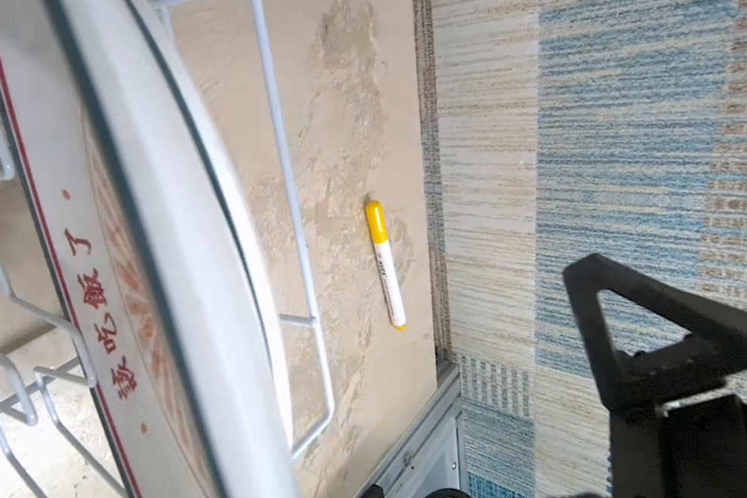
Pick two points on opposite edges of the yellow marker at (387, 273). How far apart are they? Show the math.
Real span ≈ 13.9 cm
Edge pixels: (371, 199), (400, 330)
Span in the image = sqrt((400 - 371)^2 + (330 - 199)^2) = 134 px
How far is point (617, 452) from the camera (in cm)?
21.9
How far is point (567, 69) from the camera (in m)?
0.486
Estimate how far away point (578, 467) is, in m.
0.638
